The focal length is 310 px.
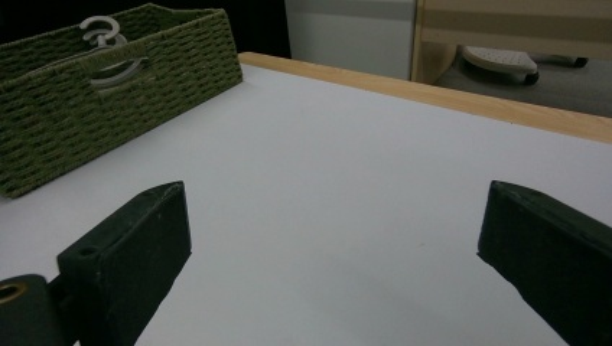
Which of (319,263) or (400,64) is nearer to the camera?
(319,263)

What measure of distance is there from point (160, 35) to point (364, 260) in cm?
40.8

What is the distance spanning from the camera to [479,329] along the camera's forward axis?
0.663ft

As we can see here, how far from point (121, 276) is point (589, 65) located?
230.2 cm

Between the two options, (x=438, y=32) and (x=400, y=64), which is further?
(x=400, y=64)

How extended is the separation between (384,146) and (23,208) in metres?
0.427

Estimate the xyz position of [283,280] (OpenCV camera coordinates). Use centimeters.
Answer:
(-1.7, 8.6, 24.9)

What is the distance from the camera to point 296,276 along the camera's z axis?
250mm

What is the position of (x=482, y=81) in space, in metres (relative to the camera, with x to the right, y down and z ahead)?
(0.956, -0.493, 1.682)

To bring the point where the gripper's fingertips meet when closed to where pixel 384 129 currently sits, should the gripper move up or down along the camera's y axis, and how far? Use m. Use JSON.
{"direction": "up", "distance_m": 0.061}

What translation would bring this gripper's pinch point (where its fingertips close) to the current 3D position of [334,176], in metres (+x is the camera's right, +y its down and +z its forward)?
(0.022, -0.002, 0.225)

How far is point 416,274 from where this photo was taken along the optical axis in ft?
0.781

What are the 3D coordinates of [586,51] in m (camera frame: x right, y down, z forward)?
(0.981, -0.425, 1.088)

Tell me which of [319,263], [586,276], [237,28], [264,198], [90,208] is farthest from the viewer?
[237,28]

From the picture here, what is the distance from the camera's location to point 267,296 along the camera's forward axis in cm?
24.0

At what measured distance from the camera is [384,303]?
8.83 inches

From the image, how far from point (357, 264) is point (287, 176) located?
13.3 centimetres

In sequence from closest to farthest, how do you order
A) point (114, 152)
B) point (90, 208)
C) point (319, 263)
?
point (319, 263)
point (90, 208)
point (114, 152)

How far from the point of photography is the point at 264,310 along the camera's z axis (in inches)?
9.10

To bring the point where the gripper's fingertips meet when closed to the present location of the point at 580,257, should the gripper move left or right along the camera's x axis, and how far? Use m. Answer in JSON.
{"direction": "right", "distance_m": 0.048}

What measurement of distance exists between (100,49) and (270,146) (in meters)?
0.418

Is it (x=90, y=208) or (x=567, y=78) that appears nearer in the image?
(x=90, y=208)

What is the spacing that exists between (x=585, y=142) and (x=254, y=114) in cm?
39.9

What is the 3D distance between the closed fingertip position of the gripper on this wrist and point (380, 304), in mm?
149

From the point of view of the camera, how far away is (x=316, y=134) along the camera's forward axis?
404 millimetres

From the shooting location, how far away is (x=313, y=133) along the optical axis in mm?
407

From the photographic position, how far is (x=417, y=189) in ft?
1.006
